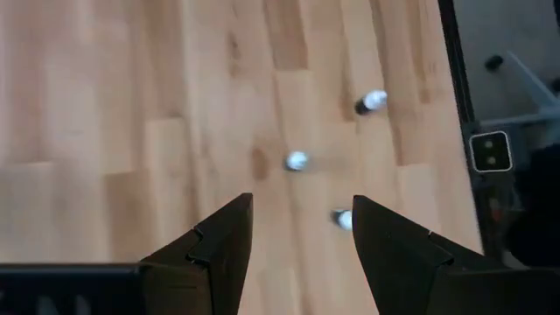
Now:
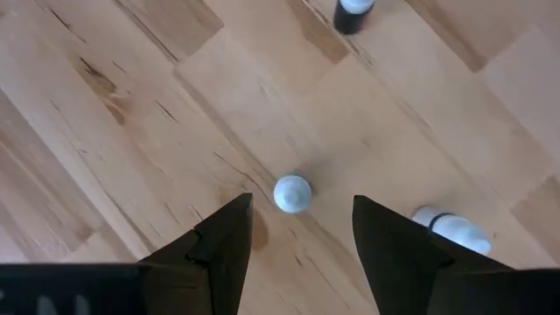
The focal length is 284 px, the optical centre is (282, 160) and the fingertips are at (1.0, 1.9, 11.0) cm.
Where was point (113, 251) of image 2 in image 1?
[182, 133]
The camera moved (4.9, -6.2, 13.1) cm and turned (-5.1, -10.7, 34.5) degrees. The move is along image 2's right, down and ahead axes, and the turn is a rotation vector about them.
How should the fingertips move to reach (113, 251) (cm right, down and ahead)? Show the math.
Same point in image 1: (182, 133)
Lens distortion: small
Corrected for the turn = (182, 133) rotated by (5.1, 10.7, -34.5) degrees = (230, 154)
Disparity in x = 230 − 113 = 117 px
Pixels from centre = 230 − 282 = -52 px
Depth = (focal length × move right − pixels from centre × move ahead) ÷ disparity = (284 × 4.9 − (-52) × 13.1) ÷ 117 = (1391.6 − (-681.2)) ÷ 117 = 2072.8 ÷ 117 = 17.7 cm
Right of the camera = (x − centre x) × depth ÷ focal length = (113 − 282) × 17.7 ÷ 284 = -10.5 cm
Down from the camera = (y − centre y) × depth ÷ focal length = (251 − 160) × 17.7 ÷ 284 = 5.7 cm
Offset = (right, down, depth) − fingertips = (-10.5, 5.7, 17.7) − (1.0, 1.9, 11.0) = (-11.5, 3.8, 6.7) cm
Between the fingers? no
